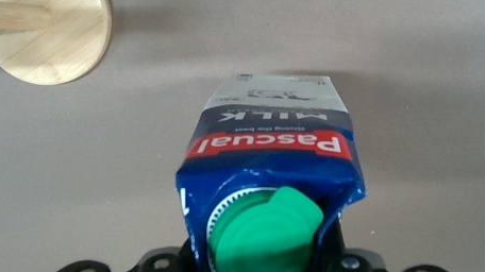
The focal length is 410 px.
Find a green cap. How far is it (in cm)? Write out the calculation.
Position in the image: (261, 242)
Endpoints: (213, 257), (315, 232)
Apparent size = sqrt((315 - 213)^2 + (257 - 232)^2) = 105 px
Real size ≈ 3.0 cm
Distance = focal length * real size / apparent size = 410 * 3.0 / 105 = 11.7 cm
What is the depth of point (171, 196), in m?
0.408
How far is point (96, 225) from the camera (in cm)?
41.5
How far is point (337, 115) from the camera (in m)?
0.184
